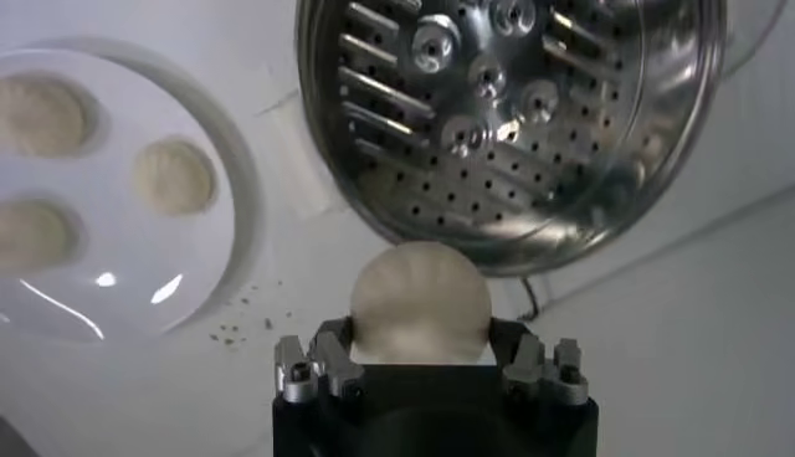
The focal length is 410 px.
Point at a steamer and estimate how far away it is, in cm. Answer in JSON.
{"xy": [508, 118], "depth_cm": 34.5}
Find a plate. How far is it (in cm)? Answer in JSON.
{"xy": [186, 248], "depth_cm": 48.2}
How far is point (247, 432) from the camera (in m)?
0.565
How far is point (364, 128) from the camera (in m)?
0.335
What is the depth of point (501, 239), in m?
0.340
